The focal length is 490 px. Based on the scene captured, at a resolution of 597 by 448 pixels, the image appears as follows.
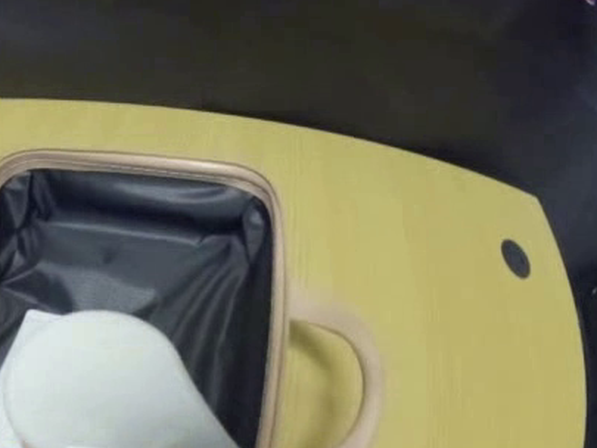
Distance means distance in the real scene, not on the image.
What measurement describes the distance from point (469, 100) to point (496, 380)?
42.2 centimetres

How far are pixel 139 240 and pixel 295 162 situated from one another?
0.653ft

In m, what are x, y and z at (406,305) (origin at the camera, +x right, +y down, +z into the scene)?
(0.090, 0.069, 0.383)

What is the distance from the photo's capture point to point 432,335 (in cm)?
36.7

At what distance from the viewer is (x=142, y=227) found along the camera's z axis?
366 millimetres

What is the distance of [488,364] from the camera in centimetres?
35.9

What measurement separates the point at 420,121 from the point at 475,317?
0.348 metres

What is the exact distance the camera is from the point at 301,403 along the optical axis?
31.4 centimetres

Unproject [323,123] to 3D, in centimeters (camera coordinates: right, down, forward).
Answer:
(4.1, -14.9, 63.7)

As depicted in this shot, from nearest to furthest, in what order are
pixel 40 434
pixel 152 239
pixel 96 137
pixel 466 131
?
pixel 40 434 < pixel 152 239 < pixel 96 137 < pixel 466 131

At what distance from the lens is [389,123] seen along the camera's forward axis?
0.645m

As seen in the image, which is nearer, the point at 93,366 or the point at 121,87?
the point at 93,366

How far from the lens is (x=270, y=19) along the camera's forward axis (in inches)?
20.79

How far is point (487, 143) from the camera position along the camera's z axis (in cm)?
66.7

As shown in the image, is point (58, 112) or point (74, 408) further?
point (58, 112)

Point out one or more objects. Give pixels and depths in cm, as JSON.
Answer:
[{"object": "pump bottle", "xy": [103, 419], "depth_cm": 7.7}]

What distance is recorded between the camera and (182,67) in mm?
555

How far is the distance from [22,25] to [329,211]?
0.410 metres
